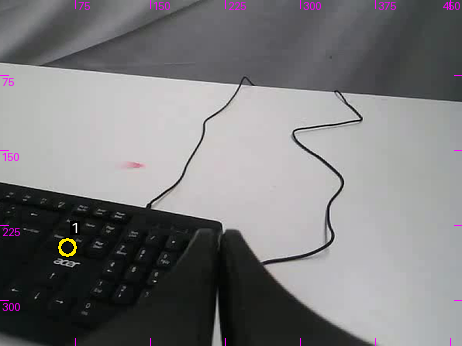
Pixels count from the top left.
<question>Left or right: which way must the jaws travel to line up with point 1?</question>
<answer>Left.</answer>
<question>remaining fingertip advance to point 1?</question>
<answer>Roughly 7.3 in.</answer>
